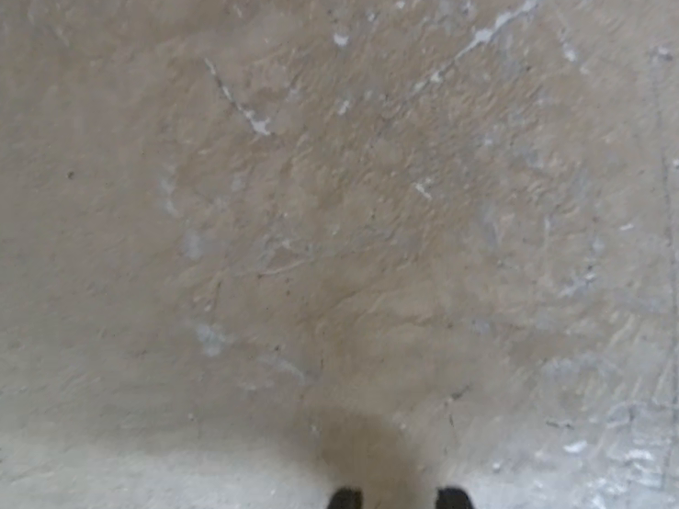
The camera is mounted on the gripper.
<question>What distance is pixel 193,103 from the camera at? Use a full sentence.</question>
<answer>Relative to the camera, pixel 193,103 sits at a depth of 4.9 in.</answer>
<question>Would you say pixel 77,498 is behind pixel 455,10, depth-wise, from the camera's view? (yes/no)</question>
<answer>yes</answer>
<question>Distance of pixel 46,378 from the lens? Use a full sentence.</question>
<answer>Pixel 46,378 lies at roughly 5.3 in from the camera.</answer>
